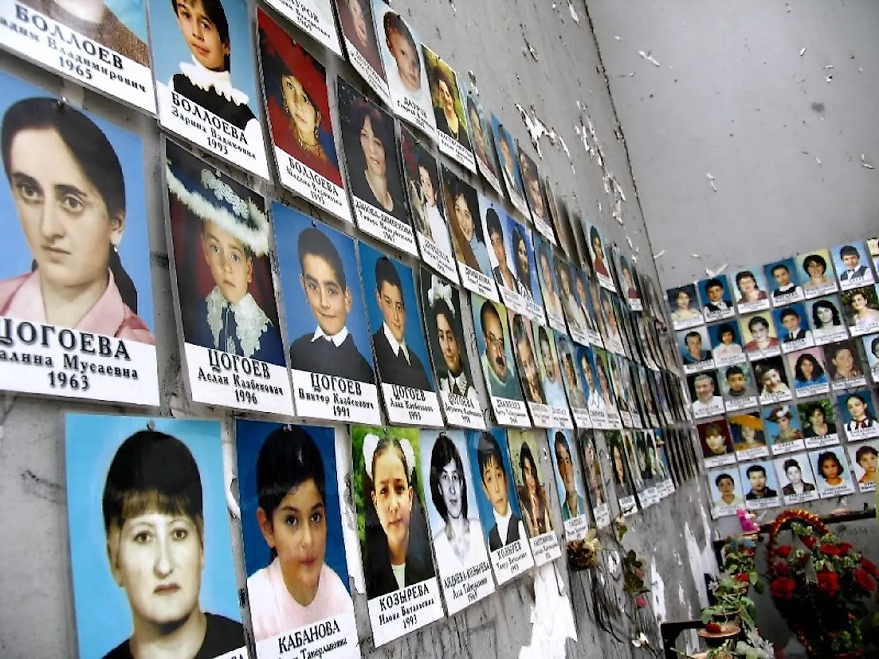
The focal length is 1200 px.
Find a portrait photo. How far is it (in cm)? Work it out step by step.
Pixel: (393, 524)
Opposite edges: (381, 427), (405, 631)
Size in the image = √((405 − 381)² + (631 − 427)²) = 205 px
Actual size ≈ 29.8 cm
Distance = focal length × actual size / size in the image = 1200 × 29.8 / 205 = 174.4 cm
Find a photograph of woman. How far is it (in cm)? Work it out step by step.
Pixel: (453, 513)
Opposite edges: (439, 433), (467, 604)
Size in the image = √((467 − 439)² + (604 − 433)²) = 173 px
Actual size ≈ 28.3 cm
Distance = focal length × actual size / size in the image = 1200 × 28.3 / 173 = 196.3 cm
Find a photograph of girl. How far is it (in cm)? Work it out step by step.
Pixel: (301, 118)
Opposite edges: (264, 11), (335, 216)
Size in the image = √((335 − 264)² + (216 − 11)²) = 217 px
Actual size ≈ 31.3 cm
Distance = focal length × actual size / size in the image = 1200 × 31.3 / 217 = 173.1 cm
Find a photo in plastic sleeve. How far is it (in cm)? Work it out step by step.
Pixel: (225, 288)
Opposite edges: (183, 148), (252, 409)
Size in the image = √((252 − 183)² + (409 − 148)²) = 270 px
Actual size ≈ 33.1 cm
Distance = focal length × actual size / size in the image = 1200 × 33.1 / 270 = 147.1 cm
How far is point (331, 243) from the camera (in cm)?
174.7
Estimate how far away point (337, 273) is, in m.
1.745
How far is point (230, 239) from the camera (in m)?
1.504
